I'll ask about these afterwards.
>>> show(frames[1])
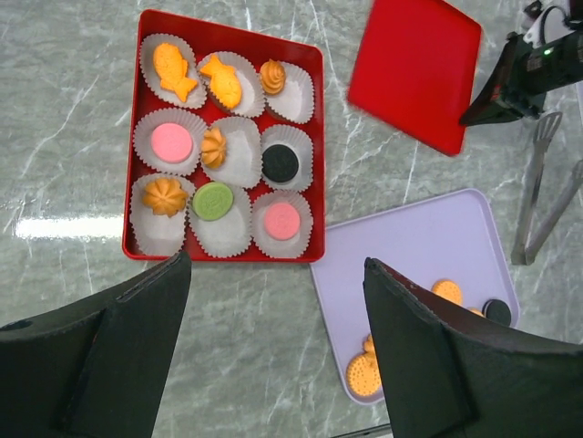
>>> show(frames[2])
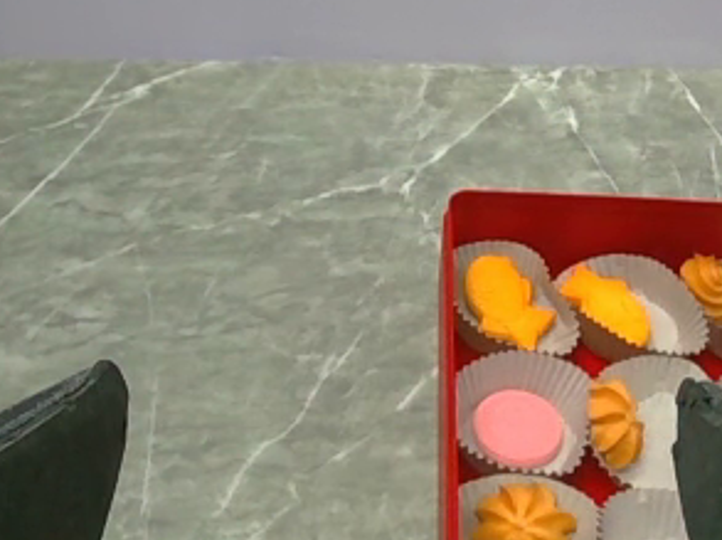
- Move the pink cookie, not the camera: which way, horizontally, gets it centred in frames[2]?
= left
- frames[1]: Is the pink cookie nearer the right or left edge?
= left
